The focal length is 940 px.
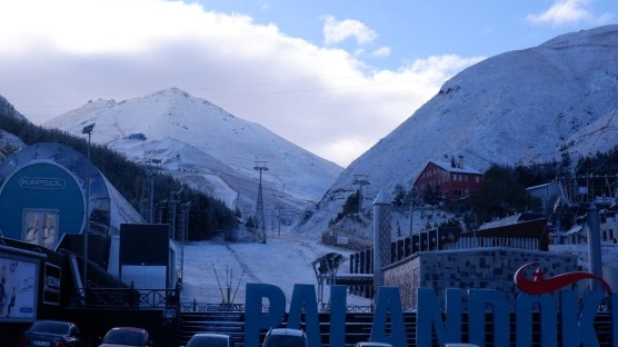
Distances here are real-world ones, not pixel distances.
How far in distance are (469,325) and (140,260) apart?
2020 cm

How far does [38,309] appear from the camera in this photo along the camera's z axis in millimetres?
31259

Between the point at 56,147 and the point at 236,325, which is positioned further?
the point at 56,147

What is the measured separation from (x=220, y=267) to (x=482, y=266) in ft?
93.8

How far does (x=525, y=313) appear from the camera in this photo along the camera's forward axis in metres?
33.6

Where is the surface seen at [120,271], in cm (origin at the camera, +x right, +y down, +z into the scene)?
(-957, 500, 4763)

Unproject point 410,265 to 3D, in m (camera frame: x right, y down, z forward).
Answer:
(4.59, 4.14, 42.36)

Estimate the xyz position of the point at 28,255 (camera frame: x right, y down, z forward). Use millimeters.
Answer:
(-9013, 2624, 30092)

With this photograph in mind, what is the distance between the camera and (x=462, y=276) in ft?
132

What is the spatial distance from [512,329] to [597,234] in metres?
7.21

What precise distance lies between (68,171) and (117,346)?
24.4 metres

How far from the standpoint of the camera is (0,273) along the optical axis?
2834cm

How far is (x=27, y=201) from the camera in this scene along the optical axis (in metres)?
47.6

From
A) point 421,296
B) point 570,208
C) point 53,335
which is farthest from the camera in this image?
point 570,208

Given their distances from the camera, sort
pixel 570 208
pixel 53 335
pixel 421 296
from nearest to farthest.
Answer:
1. pixel 53 335
2. pixel 421 296
3. pixel 570 208

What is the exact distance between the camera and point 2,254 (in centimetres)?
2839

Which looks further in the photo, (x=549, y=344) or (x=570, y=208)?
(x=570, y=208)

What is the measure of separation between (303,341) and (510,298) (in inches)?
698

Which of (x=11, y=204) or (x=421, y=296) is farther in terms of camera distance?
(x=11, y=204)

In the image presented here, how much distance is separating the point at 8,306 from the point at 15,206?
19619 mm

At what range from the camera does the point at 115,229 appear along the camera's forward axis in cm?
5279

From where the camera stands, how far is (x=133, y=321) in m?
33.1

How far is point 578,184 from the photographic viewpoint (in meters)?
43.7
